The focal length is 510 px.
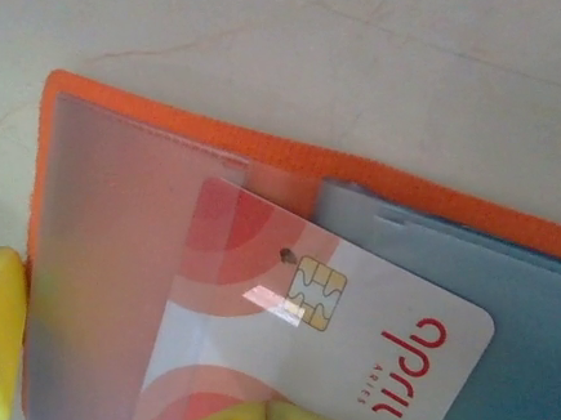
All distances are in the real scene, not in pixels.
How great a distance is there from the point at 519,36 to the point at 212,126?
5.5 cm

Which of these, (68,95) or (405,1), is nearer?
(405,1)

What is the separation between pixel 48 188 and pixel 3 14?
0.044 metres

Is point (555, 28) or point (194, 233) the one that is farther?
point (194, 233)

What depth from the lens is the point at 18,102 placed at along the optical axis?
12.5 centimetres

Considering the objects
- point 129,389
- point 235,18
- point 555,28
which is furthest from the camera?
point 129,389

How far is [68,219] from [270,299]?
0.186 ft

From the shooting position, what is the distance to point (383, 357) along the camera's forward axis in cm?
8.8

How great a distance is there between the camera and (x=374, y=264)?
0.284 feet

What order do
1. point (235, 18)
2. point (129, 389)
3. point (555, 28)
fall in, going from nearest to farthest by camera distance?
point (555, 28) → point (235, 18) → point (129, 389)

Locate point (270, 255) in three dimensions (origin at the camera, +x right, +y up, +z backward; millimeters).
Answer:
(-2, -9, -95)

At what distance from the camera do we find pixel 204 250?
0.336 ft

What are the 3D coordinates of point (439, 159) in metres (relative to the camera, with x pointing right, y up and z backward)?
(0.026, 0.008, -0.085)

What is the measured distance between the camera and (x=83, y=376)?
0.126 meters

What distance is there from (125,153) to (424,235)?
65 mm

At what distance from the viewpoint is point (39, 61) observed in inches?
4.75

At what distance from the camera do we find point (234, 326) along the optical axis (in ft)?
0.331

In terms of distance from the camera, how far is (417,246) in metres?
0.083

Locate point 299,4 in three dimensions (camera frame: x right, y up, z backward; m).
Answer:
(0.003, 0.036, -0.092)

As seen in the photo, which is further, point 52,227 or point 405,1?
point 52,227

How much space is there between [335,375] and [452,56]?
58mm

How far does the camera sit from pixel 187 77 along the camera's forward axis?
0.340 ft
